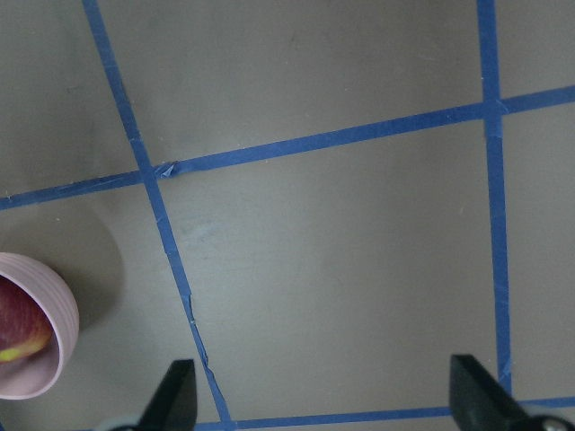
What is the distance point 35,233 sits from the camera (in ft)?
1.085

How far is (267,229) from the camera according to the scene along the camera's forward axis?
30.3 centimetres

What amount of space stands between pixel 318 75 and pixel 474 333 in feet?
0.721

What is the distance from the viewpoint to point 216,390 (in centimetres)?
36.4

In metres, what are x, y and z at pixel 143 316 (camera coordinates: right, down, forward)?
(-0.121, 0.083, 0.346)

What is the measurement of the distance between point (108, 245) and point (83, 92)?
0.379 ft

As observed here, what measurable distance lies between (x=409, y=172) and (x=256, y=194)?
105 millimetres

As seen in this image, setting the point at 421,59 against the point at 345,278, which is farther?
the point at 345,278

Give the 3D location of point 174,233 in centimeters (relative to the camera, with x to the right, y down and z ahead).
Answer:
(-8.6, 1.2, 31.4)

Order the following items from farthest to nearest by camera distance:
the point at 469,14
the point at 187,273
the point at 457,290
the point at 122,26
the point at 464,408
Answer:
the point at 187,273, the point at 457,290, the point at 122,26, the point at 469,14, the point at 464,408

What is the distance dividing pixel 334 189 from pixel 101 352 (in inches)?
9.93

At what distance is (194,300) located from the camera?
0.333 m

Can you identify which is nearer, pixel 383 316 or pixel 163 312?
pixel 383 316

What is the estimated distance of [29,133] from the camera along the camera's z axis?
0.300 m

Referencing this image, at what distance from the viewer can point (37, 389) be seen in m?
0.316

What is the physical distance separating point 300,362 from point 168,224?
0.154 metres

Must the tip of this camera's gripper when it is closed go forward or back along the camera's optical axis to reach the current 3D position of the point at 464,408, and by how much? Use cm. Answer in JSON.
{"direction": "back", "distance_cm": 2.7}

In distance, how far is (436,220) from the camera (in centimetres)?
28.5

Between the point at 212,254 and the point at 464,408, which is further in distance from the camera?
the point at 212,254

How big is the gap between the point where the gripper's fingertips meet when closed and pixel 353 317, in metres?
0.165

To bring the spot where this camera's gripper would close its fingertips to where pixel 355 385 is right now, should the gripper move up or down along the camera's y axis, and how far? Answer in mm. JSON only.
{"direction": "down", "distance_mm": 81}

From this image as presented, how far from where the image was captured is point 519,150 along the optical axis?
26.2 cm

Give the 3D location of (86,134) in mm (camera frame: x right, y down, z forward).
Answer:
(-143, -59, 295)

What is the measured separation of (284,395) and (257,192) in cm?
18.2

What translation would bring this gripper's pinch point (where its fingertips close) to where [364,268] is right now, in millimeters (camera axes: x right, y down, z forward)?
(43, -20, 143)

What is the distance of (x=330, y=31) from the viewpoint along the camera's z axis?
25.1cm

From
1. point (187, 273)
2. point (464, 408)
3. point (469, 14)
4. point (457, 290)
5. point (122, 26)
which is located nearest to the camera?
point (464, 408)
